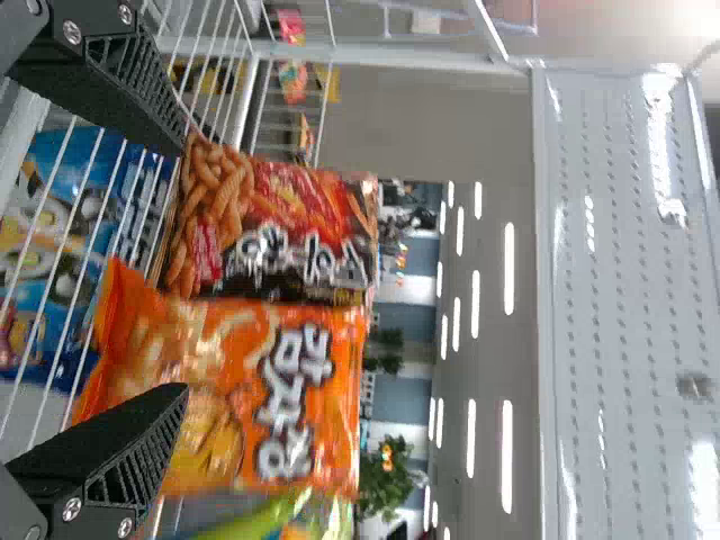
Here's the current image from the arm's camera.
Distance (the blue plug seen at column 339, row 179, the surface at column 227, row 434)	not in view
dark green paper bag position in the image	no dark green paper bag visible
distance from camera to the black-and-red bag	39.1 centimetres
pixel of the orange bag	column 236, row 388
